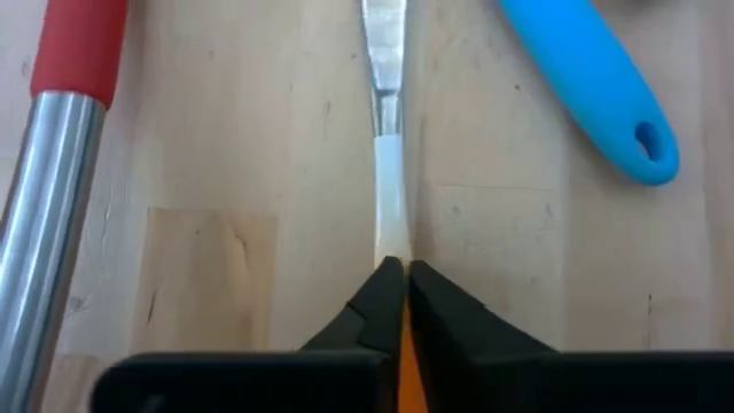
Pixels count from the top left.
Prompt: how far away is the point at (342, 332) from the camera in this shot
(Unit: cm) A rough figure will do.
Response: About 6 centimeters.

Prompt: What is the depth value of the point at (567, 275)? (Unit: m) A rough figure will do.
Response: 0.11 meters, roughly.

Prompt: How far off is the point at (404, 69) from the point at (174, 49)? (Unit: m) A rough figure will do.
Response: ~0.07 meters

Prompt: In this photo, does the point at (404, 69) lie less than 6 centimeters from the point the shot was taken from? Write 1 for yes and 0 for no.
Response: 0

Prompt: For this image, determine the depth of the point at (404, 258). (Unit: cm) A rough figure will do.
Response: It's 11 centimeters away.

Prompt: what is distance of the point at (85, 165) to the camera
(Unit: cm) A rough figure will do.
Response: I'd estimate 10 centimeters.

